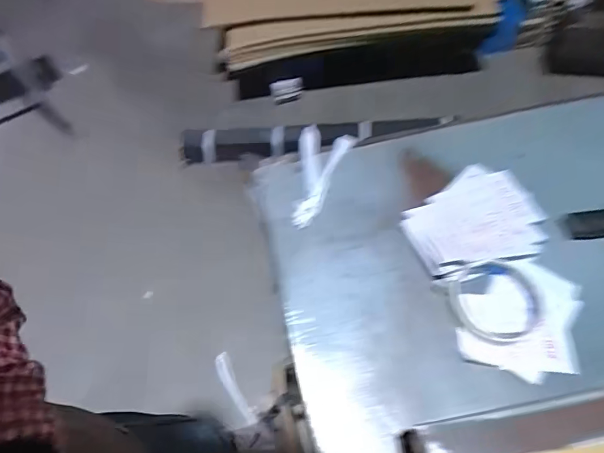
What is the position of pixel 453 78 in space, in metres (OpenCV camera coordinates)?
(0.657, -0.640, 1.950)

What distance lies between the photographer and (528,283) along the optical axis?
0.470 metres

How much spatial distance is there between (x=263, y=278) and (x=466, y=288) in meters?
1.204

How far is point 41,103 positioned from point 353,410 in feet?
6.085

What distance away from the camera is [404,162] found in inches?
22.50

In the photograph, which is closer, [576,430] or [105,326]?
[576,430]

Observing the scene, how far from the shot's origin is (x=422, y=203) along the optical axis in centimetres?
53.3

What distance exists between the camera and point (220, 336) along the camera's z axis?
1.723 meters

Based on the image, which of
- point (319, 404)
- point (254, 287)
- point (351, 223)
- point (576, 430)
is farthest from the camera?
point (254, 287)

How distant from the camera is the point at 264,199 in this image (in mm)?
559

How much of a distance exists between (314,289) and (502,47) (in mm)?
1846

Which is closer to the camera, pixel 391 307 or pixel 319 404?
pixel 319 404

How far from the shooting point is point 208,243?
1.661 metres

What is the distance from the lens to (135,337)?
1.749m

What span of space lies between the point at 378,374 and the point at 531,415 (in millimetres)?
139

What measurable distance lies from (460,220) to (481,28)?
146.3cm

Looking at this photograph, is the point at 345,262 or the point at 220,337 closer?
the point at 345,262

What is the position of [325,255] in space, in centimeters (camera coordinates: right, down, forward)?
(2.7, 3.3, 50.8)

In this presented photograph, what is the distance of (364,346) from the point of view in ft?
1.482

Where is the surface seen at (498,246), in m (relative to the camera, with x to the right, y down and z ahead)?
(0.213, 0.022, 0.487)

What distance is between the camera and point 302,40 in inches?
74.33

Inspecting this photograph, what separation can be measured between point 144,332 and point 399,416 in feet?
5.003

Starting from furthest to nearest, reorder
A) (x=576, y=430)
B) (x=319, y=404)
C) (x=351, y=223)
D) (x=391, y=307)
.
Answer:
(x=351, y=223) > (x=391, y=307) > (x=319, y=404) > (x=576, y=430)
